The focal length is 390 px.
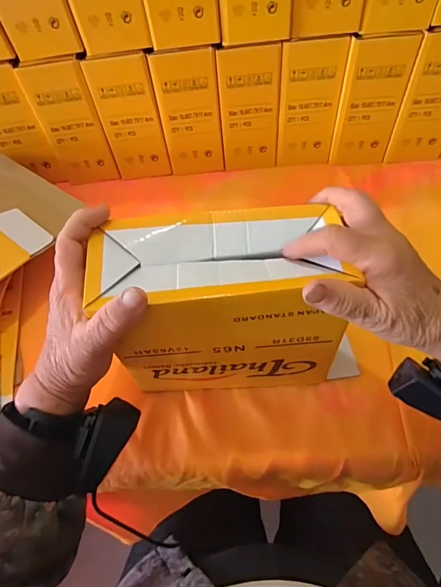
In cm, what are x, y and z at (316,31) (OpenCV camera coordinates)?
(11.2, -30.7, 46.3)

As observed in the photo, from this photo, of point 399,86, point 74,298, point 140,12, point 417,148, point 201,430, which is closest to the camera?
point 74,298

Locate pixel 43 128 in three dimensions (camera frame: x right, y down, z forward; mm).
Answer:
(-242, -227, 542)

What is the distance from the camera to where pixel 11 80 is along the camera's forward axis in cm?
49.3

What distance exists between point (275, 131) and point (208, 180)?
122 millimetres

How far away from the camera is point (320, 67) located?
49.6 cm

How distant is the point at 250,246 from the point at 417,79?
1.256 ft

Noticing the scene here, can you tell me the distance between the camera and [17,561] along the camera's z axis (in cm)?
26.3

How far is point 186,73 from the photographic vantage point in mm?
494

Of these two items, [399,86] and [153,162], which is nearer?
[399,86]

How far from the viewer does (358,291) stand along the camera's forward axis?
256mm

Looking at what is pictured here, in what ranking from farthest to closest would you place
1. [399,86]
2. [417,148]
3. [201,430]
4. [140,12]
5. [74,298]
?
[417,148] → [399,86] → [140,12] → [201,430] → [74,298]

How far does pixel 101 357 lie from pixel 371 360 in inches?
10.74

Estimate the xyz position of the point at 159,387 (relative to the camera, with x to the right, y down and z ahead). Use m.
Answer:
(-0.064, 0.099, 0.412)

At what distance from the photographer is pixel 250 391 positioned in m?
0.41

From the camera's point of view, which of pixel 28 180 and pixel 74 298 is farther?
pixel 28 180

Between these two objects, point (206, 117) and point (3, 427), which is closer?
point (3, 427)

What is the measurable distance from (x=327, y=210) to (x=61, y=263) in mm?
201

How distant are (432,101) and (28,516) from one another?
24.84 inches

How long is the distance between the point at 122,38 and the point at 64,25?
0.07 meters

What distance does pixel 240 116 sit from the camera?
545mm

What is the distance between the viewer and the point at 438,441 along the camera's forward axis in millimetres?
365

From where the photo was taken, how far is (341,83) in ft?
1.68
